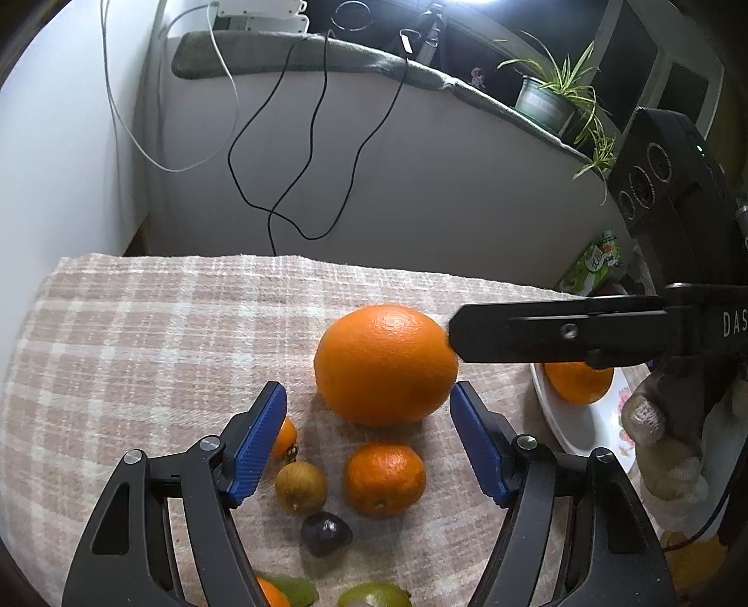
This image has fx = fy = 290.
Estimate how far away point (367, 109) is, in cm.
35.9
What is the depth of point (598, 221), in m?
0.660
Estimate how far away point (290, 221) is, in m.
0.469
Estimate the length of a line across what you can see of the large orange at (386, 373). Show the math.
Real size ≈ 6.0 cm
Edges: (374, 306), (396, 424)
Size in pixels = sqrt((396 - 374)^2 + (424 - 306)^2) = 120 px
